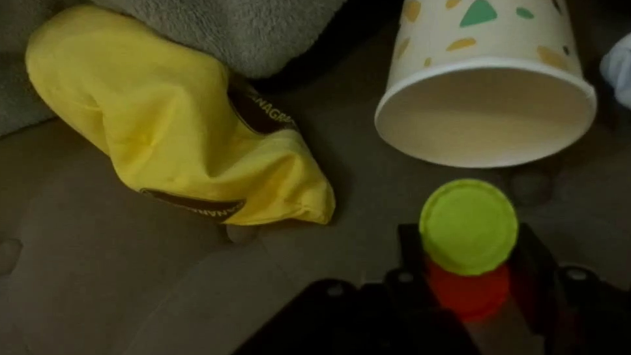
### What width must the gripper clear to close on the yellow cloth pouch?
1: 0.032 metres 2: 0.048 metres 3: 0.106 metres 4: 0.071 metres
4

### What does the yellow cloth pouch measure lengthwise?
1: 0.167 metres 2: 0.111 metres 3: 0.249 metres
1

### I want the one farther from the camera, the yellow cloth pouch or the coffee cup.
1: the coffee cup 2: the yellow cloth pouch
2

